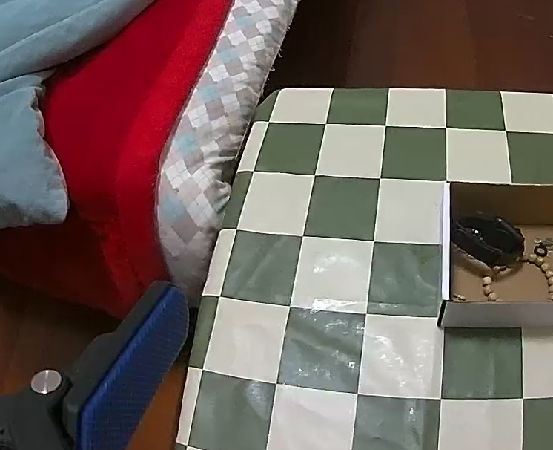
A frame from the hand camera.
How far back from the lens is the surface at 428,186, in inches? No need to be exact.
19
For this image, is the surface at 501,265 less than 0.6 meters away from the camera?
yes
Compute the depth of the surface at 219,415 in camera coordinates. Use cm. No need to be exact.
42
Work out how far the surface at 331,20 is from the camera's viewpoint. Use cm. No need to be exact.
140
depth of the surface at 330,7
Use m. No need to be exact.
1.43
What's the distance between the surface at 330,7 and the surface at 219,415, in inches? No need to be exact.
55
